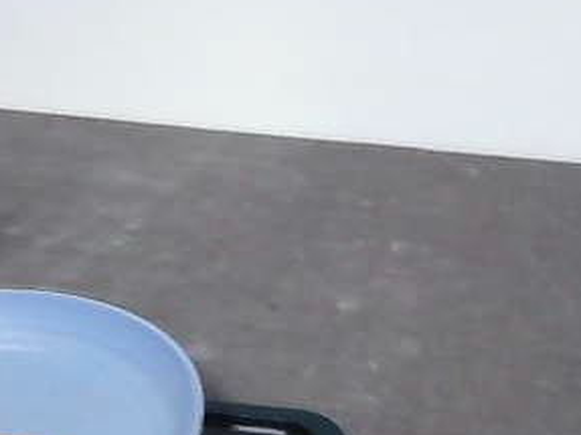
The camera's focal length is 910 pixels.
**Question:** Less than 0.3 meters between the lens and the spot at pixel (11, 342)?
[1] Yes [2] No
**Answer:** [2]

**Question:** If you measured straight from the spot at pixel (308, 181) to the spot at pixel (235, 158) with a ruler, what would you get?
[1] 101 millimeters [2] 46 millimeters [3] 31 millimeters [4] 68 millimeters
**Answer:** [4]

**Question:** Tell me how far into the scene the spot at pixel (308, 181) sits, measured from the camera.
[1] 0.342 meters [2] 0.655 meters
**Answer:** [2]

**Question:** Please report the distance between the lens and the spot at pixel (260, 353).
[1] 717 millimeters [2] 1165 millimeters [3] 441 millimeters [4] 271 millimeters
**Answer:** [3]

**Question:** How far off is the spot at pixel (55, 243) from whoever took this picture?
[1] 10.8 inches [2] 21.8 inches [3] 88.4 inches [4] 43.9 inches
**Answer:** [2]

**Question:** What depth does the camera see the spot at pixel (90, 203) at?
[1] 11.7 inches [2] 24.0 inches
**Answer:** [2]

